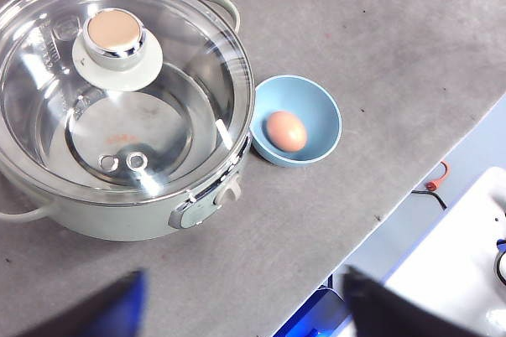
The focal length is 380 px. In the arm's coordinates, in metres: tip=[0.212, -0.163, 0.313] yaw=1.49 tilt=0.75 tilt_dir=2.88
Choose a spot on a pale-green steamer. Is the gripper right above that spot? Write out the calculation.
Pale-green steamer: pixel (96, 220)
Spot straight below the gripper: (199, 328)
Offset right in the image ≈ -0.099 m
Offset up in the image ≈ 0.085 m
Image right, in the arm's axes = (cos(yaw), sin(yaw)) = (cos(1.49), sin(1.49)) = (0.081, 0.997)
Image up, in the arm's axes = (-sin(yaw), cos(yaw)) = (-0.997, 0.081)
Move = offset right * image right + offset up * image up = -0.099 * (0.081, 0.997) + 0.085 * (-0.997, 0.081) = (-0.093, -0.092) m
Goal = tip + move = (0.212, -0.163) + (-0.093, -0.092) = (0.119, -0.255) m
Length of the move = sqrt((-0.093)^2 + (-0.092)^2) = 0.131 m
Lined up (within 0.02 m)? 0.131 >= 0.02, so no
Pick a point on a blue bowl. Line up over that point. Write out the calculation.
Blue bowl: pixel (326, 104)
Spot straight below the gripper: (199, 328)
Offset right in the image ≈ 0.143 m
Offset up in the image ≈ 0.261 m
Image right, in the arm's axes = (cos(yaw), sin(yaw)) = (cos(1.49), sin(1.49)) = (0.081, 0.997)
Image up, in the arm's axes = (-sin(yaw), cos(yaw)) = (-0.997, 0.081)
Move = offset right * image right + offset up * image up = 0.143 * (0.081, 0.997) + 0.261 * (-0.997, 0.081) = (-0.249, 0.164) m
Goal = tip + move = (0.212, -0.163) + (-0.249, 0.164) = (-0.037, 0.001) m
Length of the move = sqrt((-0.249)^2 + 0.164^2) = 0.298 m
Already lined up (within 0.02 m)? 0.298 >= 0.02, so no
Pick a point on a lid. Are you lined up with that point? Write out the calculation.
Lid: pixel (179, 75)
Spot straight below the gripper: (199, 328)
Offset right in the image ≈ -0.036 m
Offset up in the image ≈ 0.284 m
Image right, in the arm's axes = (cos(yaw), sin(yaw)) = (cos(1.49), sin(1.49)) = (0.081, 0.997)
Image up, in the arm's axes = (-sin(yaw), cos(yaw)) = (-0.997, 0.081)
Move = offset right * image right + offset up * image up = -0.036 * (0.081, 0.997) + 0.284 * (-0.997, 0.081) = (-0.286, -0.013) m
Goal = tip + move = (0.212, -0.163) + (-0.286, -0.013) = (-0.074, -0.176) m
Length of the move = sqrt((-0.286)^2 + (-0.013)^2) = 0.286 m
Lined up (within 0.02 m)? 0.286 >= 0.02, so no
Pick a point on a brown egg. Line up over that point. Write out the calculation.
Brown egg: pixel (287, 131)
Spot straight below the gripper: (199, 328)
Offset right in the image ≈ 0.099 m
Offset up in the image ≈ 0.234 m
Image right, in the arm's axes = (cos(yaw), sin(yaw)) = (cos(1.49), sin(1.49)) = (0.081, 0.997)
Image up, in the arm's axes = (-sin(yaw), cos(yaw)) = (-0.997, 0.081)
Move = offset right * image right + offset up * image up = 0.099 * (0.081, 0.997) + 0.234 * (-0.997, 0.081) = (-0.225, 0.118) m
Goal = tip + move = (0.212, -0.163) + (-0.225, 0.118) = (-0.013, -0.045) m
Length of the move = sqrt((-0.225)^2 + 0.118^2) = 0.254 m
Already lined up (within 0.02 m)? 0.254 >= 0.02, so no
